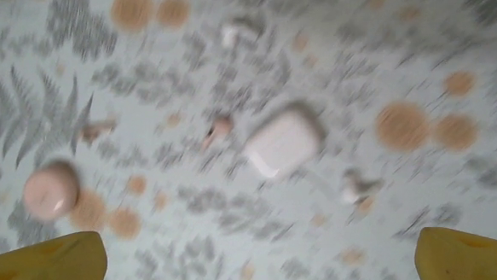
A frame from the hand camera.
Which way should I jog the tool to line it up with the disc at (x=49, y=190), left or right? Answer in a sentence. Relative to the end effector, the disc at (x=49, y=190) falls on the left.
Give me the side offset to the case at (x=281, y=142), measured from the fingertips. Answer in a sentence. The left-right offset of the case at (x=281, y=142) with respect to the end effector is 2.0cm to the right.
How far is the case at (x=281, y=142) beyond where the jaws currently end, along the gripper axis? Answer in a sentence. In the pointing direction, the distance still to close between the jaws and the case at (x=281, y=142) is 16.0cm.
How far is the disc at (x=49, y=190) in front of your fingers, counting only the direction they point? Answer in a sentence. Only counting the approach direction, the disc at (x=49, y=190) is forward of the fingertip plane by 18.0cm.
